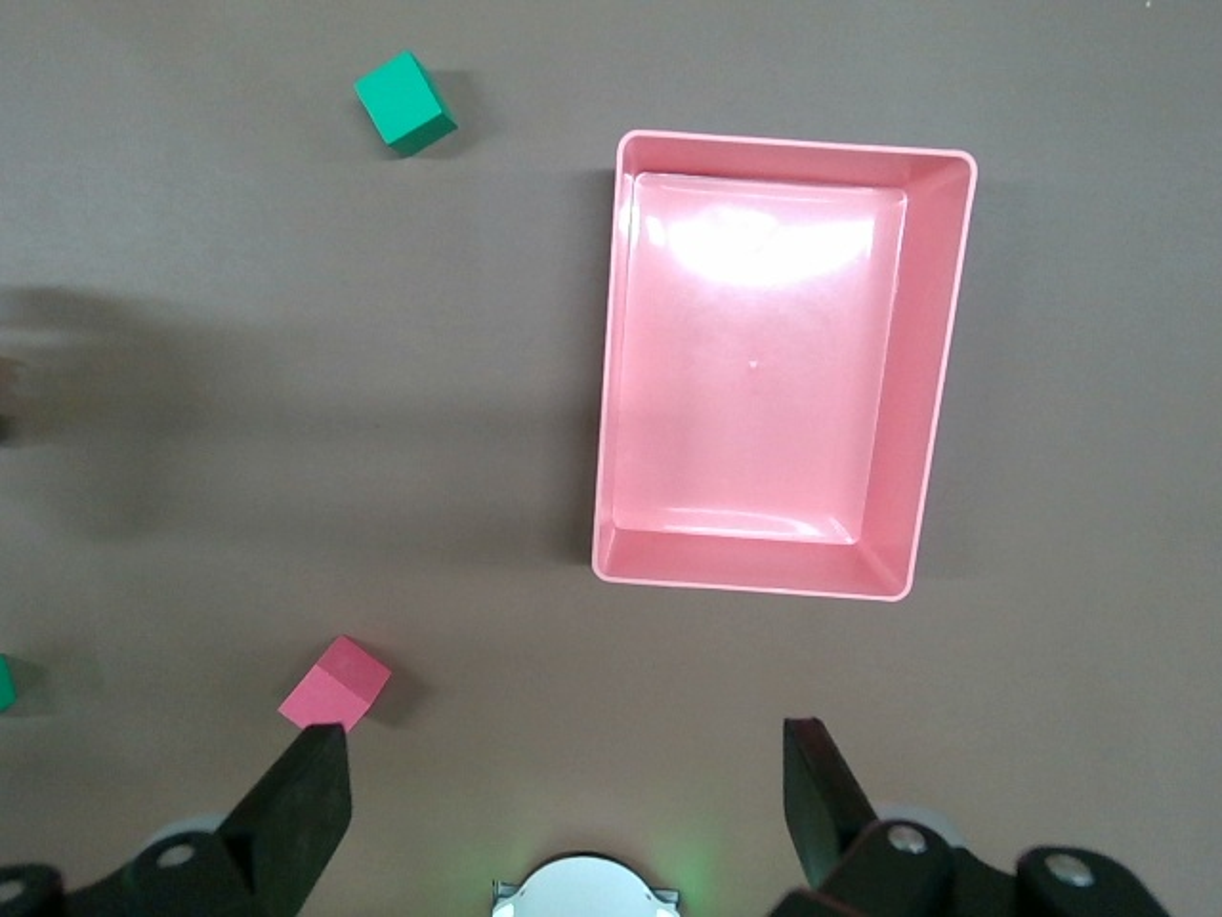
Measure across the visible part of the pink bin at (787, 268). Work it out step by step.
Real span: about 32.7 cm
Edges: (769, 592), (798, 142)
Apparent span = sqrt((798 - 769)^2 + (592 - 142)^2) = 451 px
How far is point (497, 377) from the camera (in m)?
0.632
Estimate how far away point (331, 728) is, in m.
0.143
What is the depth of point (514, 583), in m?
0.673
